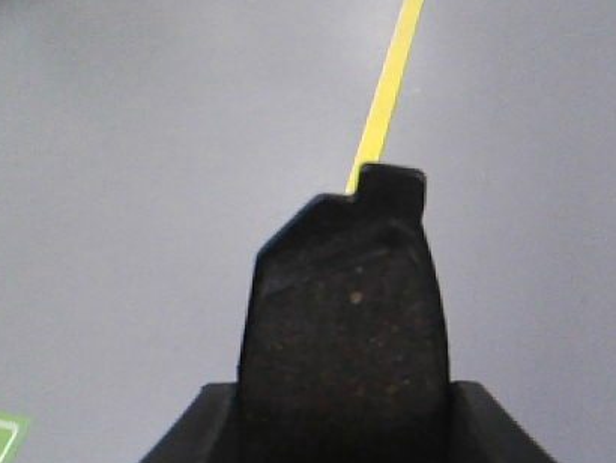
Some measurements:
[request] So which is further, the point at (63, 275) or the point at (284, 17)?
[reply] point at (284, 17)
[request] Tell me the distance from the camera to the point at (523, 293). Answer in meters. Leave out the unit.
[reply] 1.35
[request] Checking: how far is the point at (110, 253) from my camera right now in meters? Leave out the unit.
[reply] 1.59
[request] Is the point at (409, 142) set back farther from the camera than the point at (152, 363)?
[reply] yes
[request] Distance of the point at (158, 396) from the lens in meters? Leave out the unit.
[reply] 1.33
